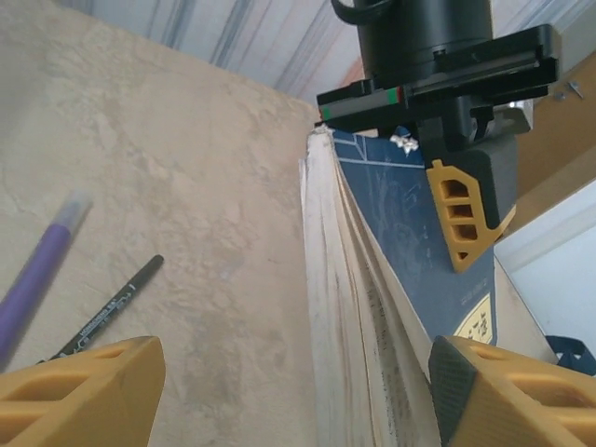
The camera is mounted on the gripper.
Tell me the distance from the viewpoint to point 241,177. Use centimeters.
Somewhere near 39.5 centimeters.
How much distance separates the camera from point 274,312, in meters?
It's about 0.311 meters away.
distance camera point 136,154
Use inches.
Depth: 13.3 inches.
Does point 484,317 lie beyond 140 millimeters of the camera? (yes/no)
Yes.
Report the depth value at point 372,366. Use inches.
4.3 inches.
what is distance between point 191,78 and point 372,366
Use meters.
Looks like 0.443 meters.
